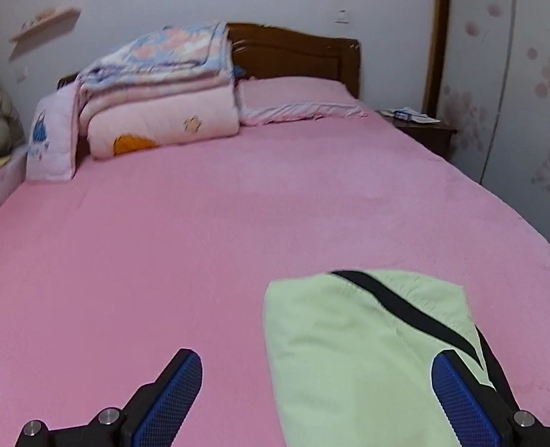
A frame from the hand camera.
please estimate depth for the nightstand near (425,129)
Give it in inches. roughly 60.2 inches
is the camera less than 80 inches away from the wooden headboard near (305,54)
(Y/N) Y
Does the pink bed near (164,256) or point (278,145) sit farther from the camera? point (278,145)
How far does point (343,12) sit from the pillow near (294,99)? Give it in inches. roughly 29.7 inches
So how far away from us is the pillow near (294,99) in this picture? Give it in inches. roughly 54.2 inches
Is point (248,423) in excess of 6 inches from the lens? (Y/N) Y
